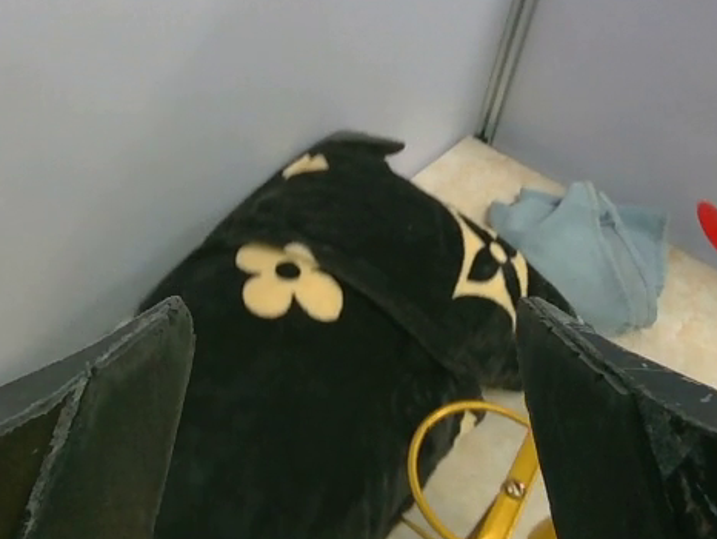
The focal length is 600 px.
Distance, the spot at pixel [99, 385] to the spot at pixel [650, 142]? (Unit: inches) 39.1
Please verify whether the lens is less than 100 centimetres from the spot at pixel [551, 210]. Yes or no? Yes.
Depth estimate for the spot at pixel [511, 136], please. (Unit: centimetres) 108.6
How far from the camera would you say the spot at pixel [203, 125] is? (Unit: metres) 0.560
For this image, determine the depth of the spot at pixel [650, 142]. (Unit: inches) 36.5
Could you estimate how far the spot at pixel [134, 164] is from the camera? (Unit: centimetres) 52.1
